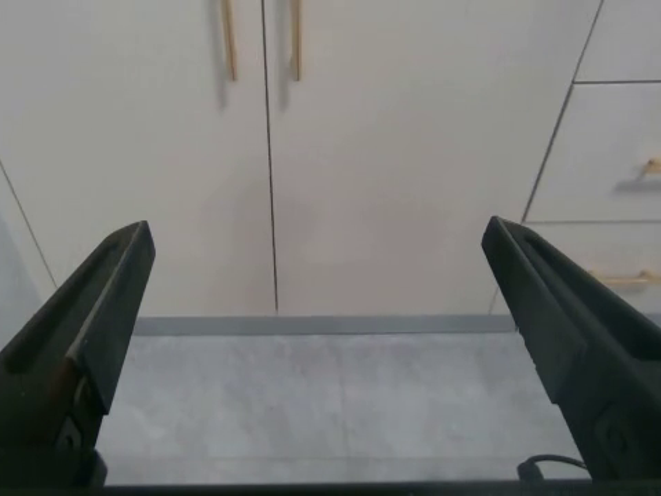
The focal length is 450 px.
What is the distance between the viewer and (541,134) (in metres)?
0.655

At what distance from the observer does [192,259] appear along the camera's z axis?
740 millimetres

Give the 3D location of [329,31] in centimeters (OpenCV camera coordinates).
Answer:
(-0.3, -26.1, 54.4)

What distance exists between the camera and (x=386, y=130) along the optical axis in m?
0.629

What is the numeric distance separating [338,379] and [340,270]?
9.01 inches

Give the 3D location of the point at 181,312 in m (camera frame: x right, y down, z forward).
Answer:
(-0.280, 0.119, 0.811)

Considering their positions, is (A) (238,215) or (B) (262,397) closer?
(A) (238,215)

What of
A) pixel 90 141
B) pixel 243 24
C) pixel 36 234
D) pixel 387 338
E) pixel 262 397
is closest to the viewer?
pixel 243 24

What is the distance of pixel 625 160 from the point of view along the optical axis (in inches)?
27.23

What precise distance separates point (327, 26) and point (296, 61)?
2.15 inches

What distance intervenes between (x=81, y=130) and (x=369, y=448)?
66.7cm

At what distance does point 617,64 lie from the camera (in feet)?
1.985

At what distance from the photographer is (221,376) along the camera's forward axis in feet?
2.784

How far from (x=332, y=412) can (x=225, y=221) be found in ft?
1.294

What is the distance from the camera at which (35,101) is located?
559 millimetres

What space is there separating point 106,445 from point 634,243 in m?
0.950

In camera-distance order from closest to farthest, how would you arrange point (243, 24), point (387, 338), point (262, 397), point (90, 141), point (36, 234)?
point (243, 24)
point (90, 141)
point (36, 234)
point (262, 397)
point (387, 338)

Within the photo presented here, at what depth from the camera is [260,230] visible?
0.716m

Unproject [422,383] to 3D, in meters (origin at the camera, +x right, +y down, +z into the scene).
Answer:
(0.170, 0.258, 0.868)

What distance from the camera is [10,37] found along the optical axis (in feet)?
1.678

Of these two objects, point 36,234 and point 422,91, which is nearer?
point 422,91

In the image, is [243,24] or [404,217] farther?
[404,217]

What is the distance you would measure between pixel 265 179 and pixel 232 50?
191mm
